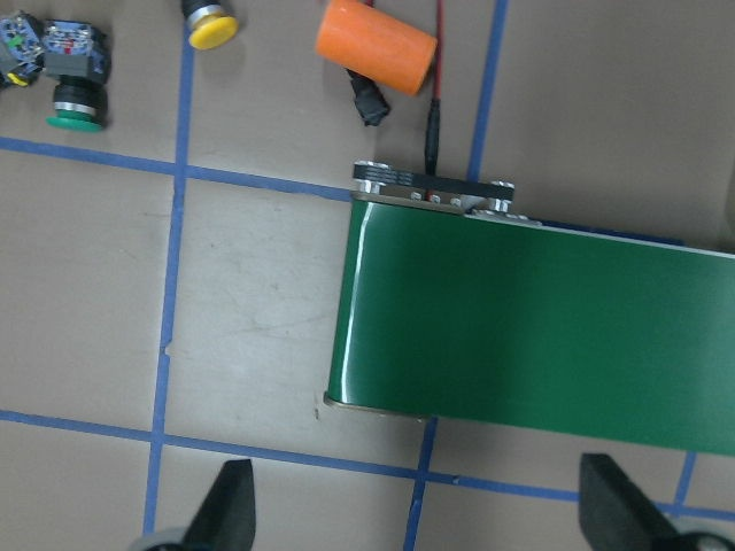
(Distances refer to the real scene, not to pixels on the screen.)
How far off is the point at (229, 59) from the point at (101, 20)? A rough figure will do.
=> Roughly 0.10 m in a straight line.
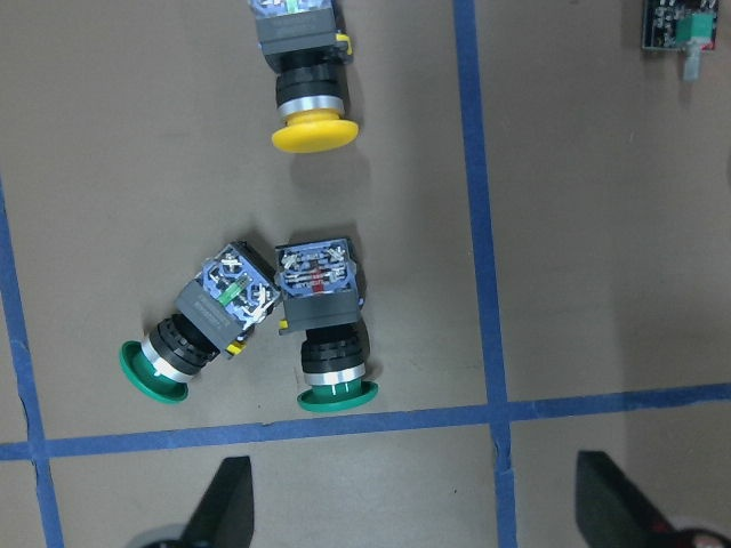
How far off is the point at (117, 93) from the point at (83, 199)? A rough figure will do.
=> Roughly 0.05 m in a straight line.
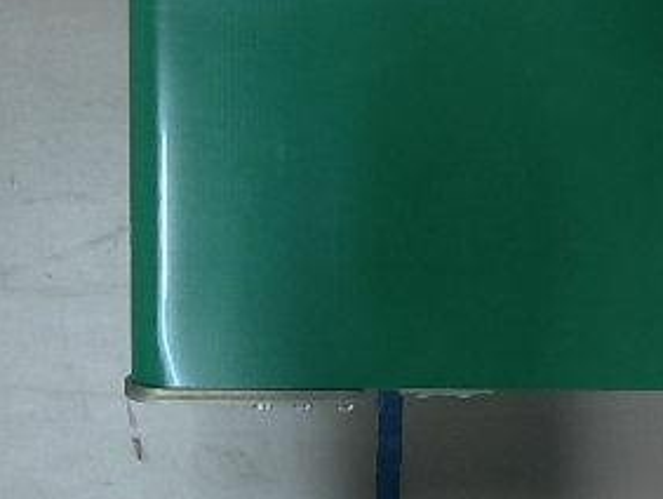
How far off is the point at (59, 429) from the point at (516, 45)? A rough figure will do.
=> Roughly 0.24 m in a straight line.
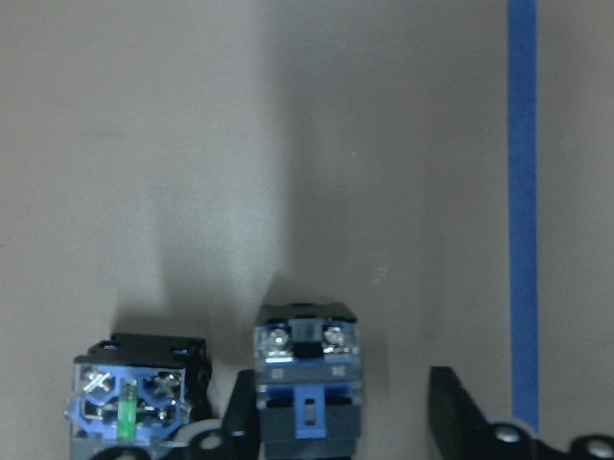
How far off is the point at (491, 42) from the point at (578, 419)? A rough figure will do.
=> Roughly 0.14 m in a straight line.
